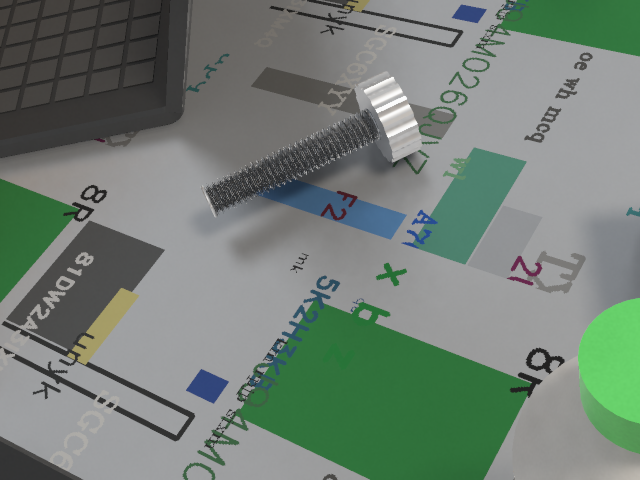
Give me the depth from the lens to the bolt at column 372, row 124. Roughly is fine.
Roughly 431 millimetres.

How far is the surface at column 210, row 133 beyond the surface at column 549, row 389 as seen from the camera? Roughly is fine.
Roughly 250 millimetres.

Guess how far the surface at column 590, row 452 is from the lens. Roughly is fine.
Roughly 211 millimetres.

